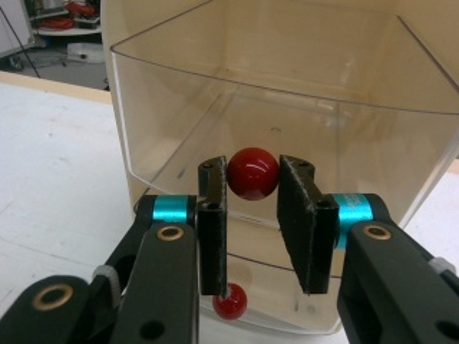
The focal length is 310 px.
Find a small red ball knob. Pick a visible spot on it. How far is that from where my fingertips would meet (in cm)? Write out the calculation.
Where the fingertips would meet: pixel (245, 189), depth: about 11.2 cm
Small red ball knob: pixel (253, 168), depth: about 11.7 cm
Forward = object depth - fingertip depth = 11.7 - 11.2 = 0.5 cm
Right of the fingertips: about 0.3 cm
Down from the fingertips: about -0.8 cm
Total distance = sqrt(forward^2 + right^2 + down^2) = sqrt(0.5^2 + 0.3^2 + (-0.8)^2) = 1.0 cm
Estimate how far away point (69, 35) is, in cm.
218.0
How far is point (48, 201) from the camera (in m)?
0.271
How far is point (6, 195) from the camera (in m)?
0.273
